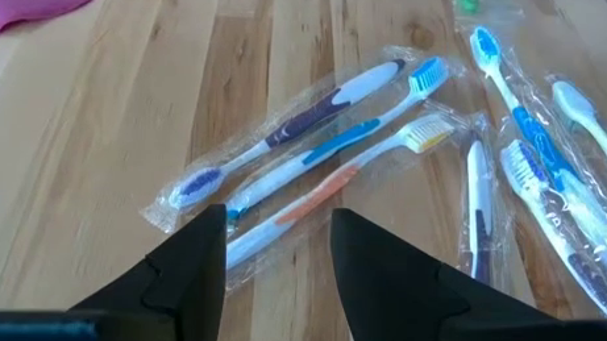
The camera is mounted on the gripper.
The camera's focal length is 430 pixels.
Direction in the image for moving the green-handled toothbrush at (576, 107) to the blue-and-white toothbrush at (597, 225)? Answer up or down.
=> Down.
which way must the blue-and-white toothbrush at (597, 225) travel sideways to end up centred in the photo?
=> Left.
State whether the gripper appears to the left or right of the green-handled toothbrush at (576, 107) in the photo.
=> Left.
